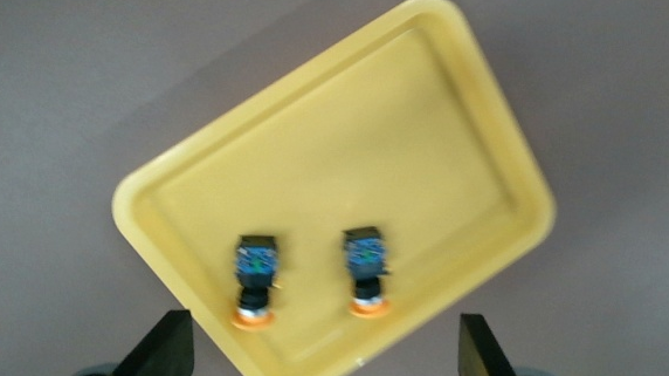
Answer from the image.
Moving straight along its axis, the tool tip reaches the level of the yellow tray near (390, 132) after 26.5 centimetres.
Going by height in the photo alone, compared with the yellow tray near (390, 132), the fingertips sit lower.
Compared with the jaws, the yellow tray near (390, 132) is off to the right.
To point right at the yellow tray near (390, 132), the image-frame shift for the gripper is up.
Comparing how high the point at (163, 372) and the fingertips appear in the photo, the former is lower.
